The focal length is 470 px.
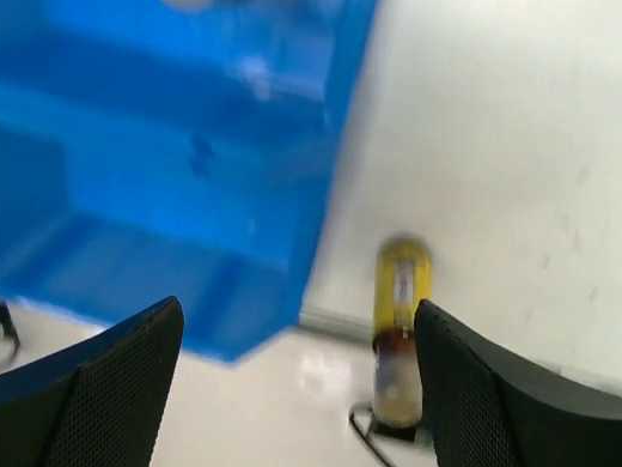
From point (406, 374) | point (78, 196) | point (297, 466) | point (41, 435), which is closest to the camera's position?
point (41, 435)

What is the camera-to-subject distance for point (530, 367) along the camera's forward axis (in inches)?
3.54

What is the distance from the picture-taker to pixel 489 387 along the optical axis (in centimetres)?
8.2

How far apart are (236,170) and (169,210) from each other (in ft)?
0.58

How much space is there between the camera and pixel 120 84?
0.880 ft

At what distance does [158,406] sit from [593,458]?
0.352 ft

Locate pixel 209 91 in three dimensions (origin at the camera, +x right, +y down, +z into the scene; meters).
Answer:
(-0.061, -0.085, 0.287)

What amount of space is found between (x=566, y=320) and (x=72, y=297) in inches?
15.30

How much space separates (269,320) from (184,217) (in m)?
0.12

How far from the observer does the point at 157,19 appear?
1.043ft

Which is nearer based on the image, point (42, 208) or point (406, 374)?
point (406, 374)

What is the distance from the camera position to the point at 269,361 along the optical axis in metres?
0.47

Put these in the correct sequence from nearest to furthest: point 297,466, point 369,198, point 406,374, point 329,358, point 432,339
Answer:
point 432,339
point 406,374
point 369,198
point 329,358
point 297,466

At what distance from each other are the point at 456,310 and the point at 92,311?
289 mm

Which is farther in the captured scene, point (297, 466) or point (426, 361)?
point (297, 466)

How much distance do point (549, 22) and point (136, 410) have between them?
0.30 meters

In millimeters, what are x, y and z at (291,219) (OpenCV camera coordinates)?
(-16, -11, 380)

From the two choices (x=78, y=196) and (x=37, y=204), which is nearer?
(x=37, y=204)

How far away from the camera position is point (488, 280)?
0.38m

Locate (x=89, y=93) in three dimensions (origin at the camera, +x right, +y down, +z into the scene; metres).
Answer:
(-0.117, -0.073, 0.250)

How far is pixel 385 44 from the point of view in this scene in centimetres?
30.2

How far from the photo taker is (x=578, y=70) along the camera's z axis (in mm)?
287

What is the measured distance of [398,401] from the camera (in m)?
0.26
